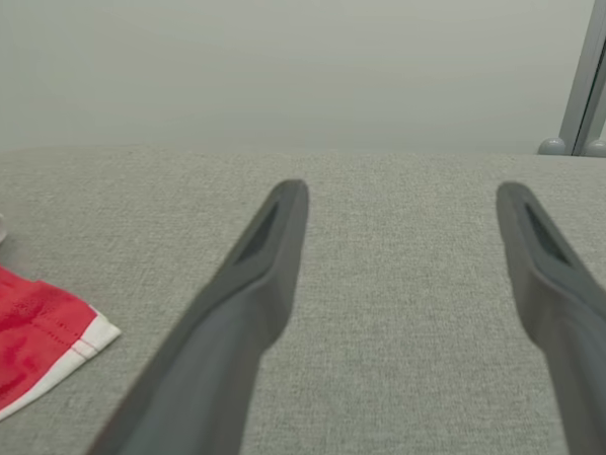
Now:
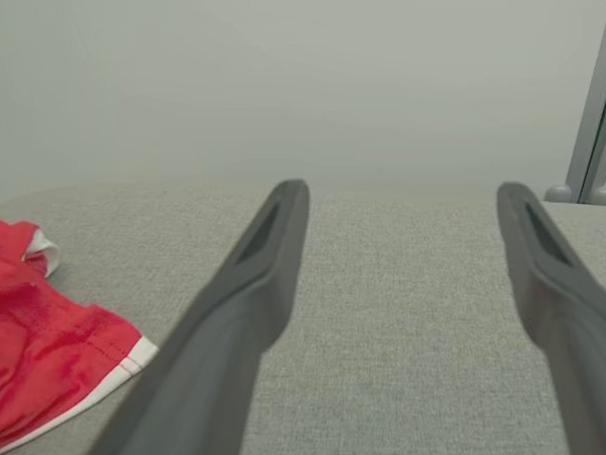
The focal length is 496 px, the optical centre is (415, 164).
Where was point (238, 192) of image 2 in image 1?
[210, 150]
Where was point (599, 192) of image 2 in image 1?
[594, 144]
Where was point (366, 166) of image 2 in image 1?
[350, 122]
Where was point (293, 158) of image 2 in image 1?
[272, 115]
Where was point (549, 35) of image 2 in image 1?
out of view
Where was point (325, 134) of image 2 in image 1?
[306, 88]
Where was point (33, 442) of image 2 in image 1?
out of view
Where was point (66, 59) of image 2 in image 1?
[19, 11]
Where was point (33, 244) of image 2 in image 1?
out of view
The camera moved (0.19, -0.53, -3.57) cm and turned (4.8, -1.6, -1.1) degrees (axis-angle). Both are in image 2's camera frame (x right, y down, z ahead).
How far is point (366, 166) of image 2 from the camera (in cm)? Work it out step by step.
Same point in image 1: (350, 122)
Lens distortion: small
Corrected for the turn = (350, 122) rotated by (-4.8, 1.6, 1.1) degrees = (365, 163)
Disparity in y = 163 - 166 = -3 px, too small to triangulate
Depth ~ 75.3 cm
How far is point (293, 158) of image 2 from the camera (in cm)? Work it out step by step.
Same point in image 1: (272, 115)
Lens distortion: small
Corrected for the turn = (272, 115) rotated by (-4.8, 1.6, 1.1) degrees = (288, 154)
Disparity in x = 288 - 293 = -5 px, too small to triangulate
Depth ~ 74.6 cm
